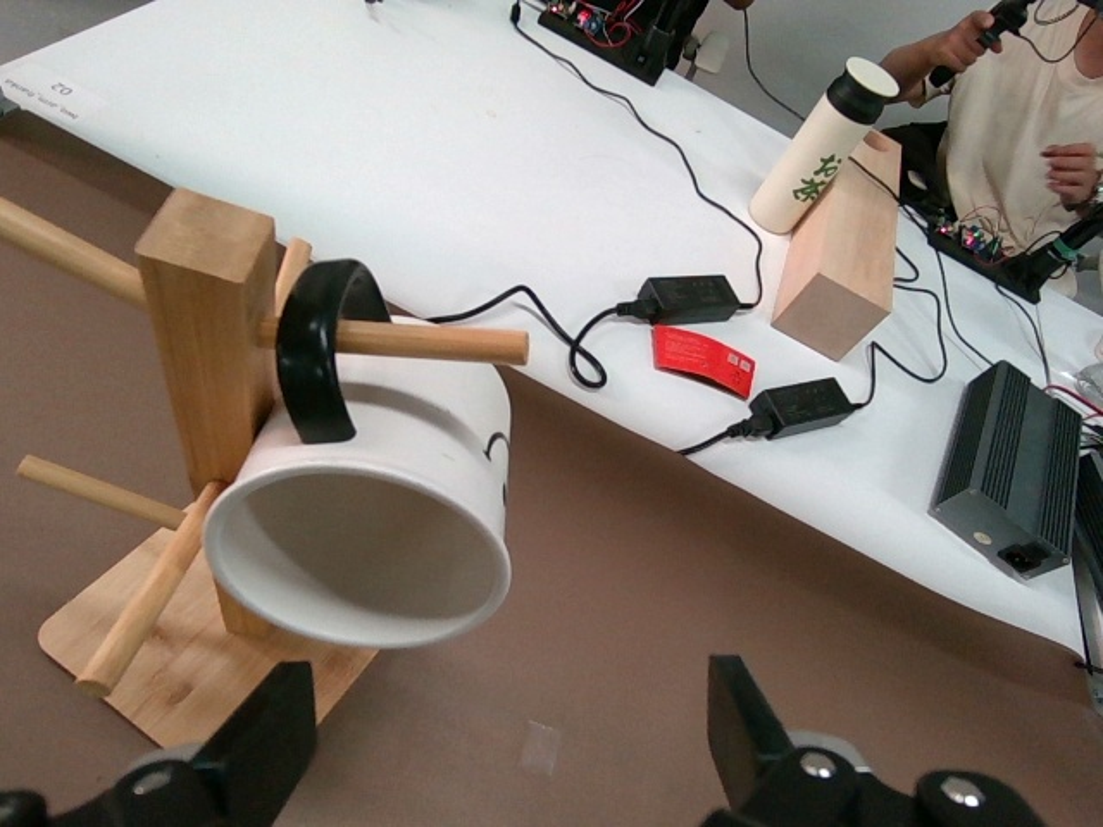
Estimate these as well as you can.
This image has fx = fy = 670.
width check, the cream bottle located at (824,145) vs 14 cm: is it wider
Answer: no
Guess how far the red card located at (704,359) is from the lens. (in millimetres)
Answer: 696
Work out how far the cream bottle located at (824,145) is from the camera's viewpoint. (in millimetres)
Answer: 794
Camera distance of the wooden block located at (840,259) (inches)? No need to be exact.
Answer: 29
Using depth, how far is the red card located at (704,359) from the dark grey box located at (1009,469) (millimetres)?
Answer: 338
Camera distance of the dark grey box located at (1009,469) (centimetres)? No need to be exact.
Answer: 69
